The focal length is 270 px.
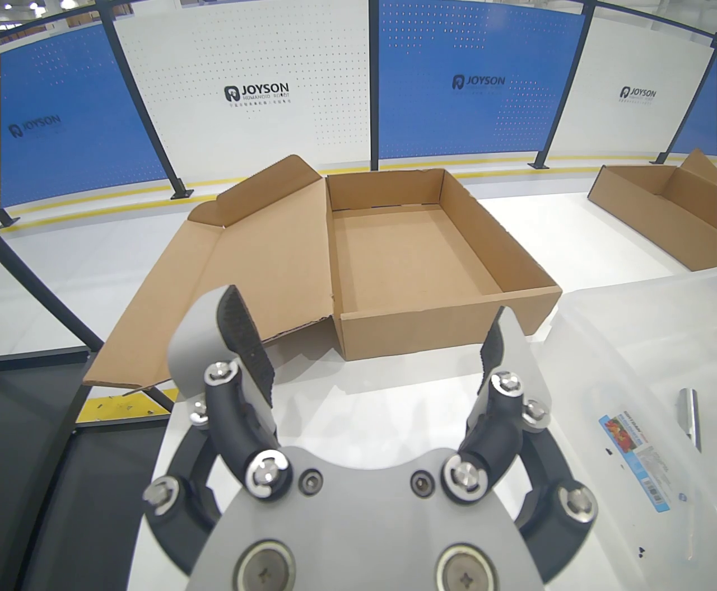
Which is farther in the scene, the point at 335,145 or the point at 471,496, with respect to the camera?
the point at 335,145

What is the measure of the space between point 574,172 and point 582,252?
106.82 inches

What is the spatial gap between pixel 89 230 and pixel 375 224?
193.1 centimetres

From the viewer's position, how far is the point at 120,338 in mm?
285

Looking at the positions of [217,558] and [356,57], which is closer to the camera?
[217,558]

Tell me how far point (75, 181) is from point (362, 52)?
1.776 metres

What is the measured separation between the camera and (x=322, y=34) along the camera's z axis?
1.295 metres

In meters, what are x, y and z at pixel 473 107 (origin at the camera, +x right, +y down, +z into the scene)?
(0.821, -1.227, 1.701)

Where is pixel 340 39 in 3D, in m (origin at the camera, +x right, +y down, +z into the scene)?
(-0.042, -1.325, 1.322)

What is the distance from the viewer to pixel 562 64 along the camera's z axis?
5.186ft

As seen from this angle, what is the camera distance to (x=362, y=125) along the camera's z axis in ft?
5.335

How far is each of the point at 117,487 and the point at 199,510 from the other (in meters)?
0.821

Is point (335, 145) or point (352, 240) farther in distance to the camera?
point (335, 145)

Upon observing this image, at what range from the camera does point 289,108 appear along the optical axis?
4.905 feet

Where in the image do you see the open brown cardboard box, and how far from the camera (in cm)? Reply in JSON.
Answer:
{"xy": [413, 252], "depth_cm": 39.8}

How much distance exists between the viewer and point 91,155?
1373mm

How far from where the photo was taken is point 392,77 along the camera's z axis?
58.48 inches

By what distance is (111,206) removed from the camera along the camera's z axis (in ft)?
4.996
